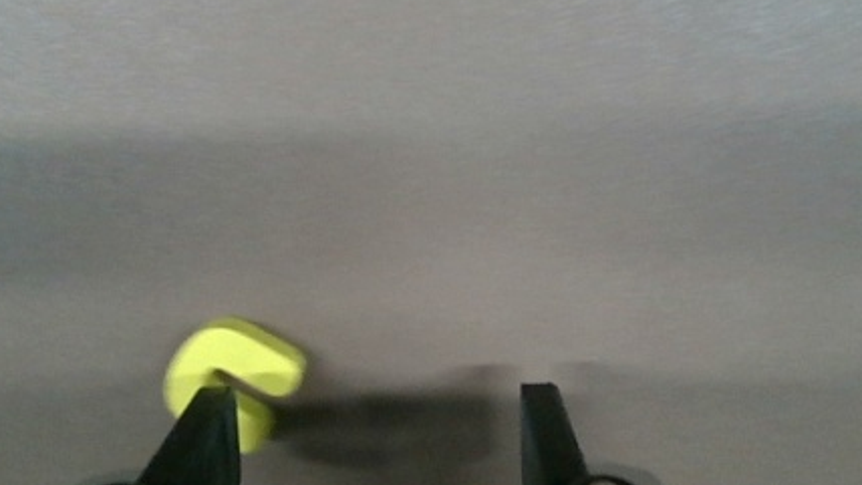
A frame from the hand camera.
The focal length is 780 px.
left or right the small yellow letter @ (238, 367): left
